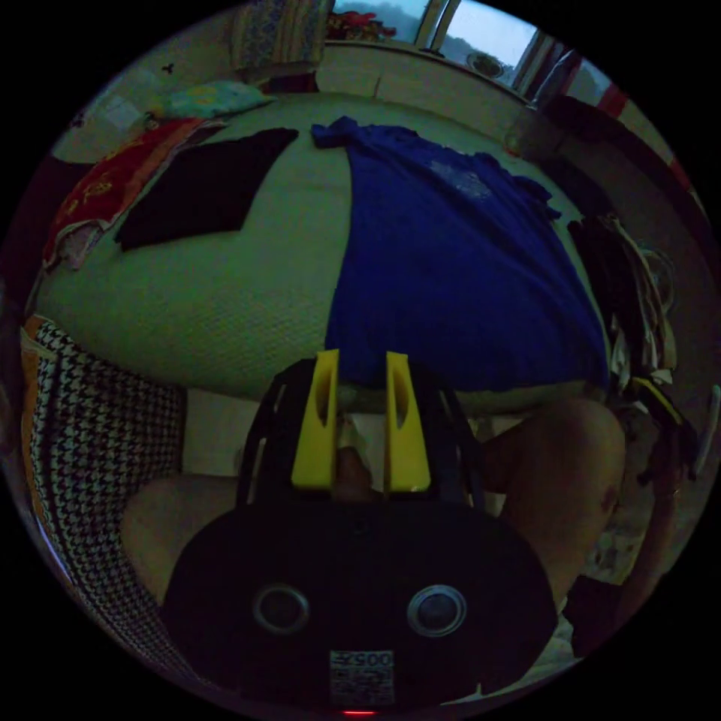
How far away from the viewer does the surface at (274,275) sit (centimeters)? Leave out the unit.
30.0
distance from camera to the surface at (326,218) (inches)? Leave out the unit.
12.9
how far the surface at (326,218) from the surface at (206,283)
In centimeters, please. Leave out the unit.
24.3
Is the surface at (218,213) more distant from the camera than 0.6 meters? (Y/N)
N.
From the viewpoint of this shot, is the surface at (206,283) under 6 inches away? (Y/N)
N.
